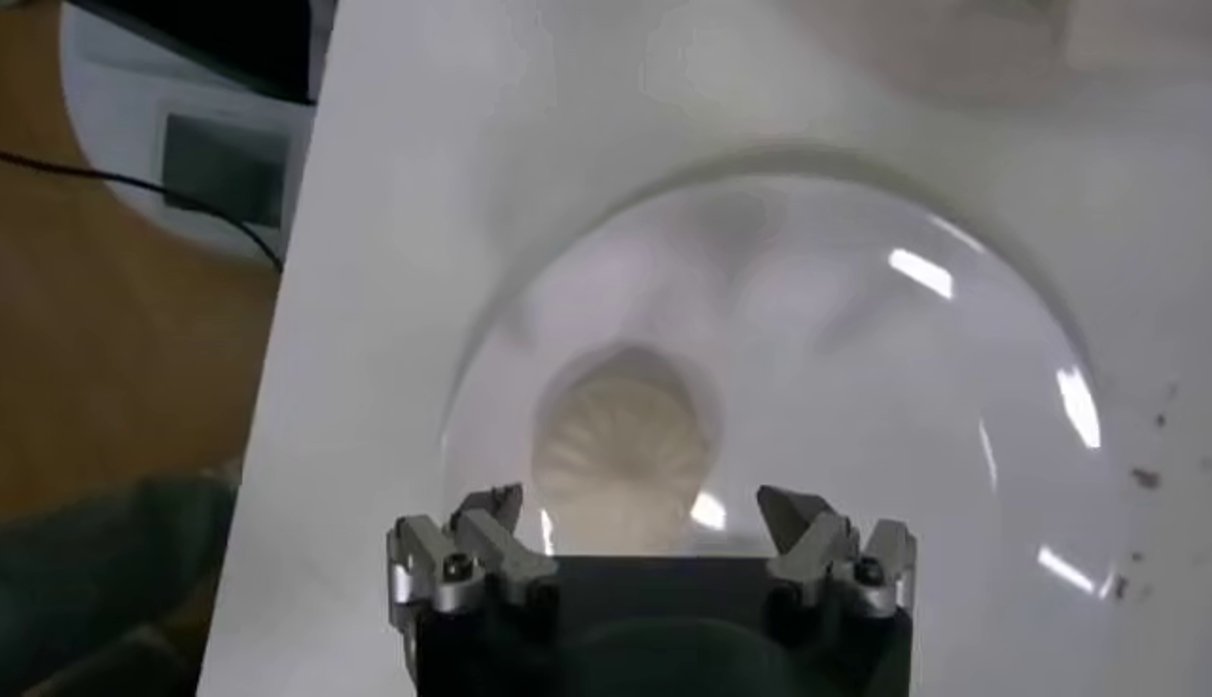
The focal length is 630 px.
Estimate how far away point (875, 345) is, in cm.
30.5
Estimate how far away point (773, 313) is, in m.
0.304
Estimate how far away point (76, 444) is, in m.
1.015
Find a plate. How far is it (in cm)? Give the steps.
Pixel: (877, 362)
Opposite edges: (518, 296), (1123, 526)
Size in the image = √((1123 - 518)² + (526 - 296)²) = 647 px
Actual size ≈ 30.6 cm
Depth = focal length × actual size / size in the image = 630 × 30.6 / 647 = 29.8 cm
